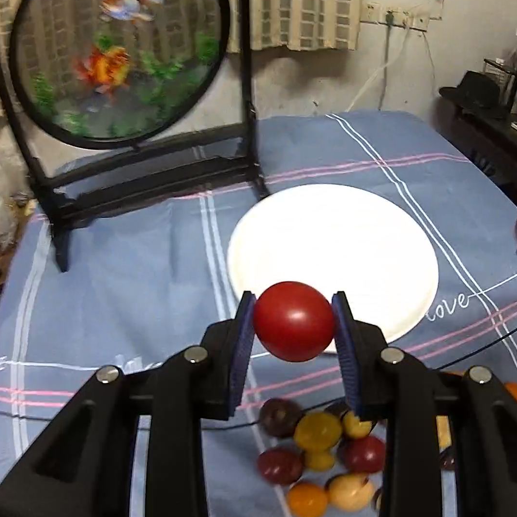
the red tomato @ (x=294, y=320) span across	0.032 metres.
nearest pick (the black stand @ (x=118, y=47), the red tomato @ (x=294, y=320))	The red tomato.
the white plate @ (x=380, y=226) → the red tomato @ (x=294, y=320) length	0.337 metres.
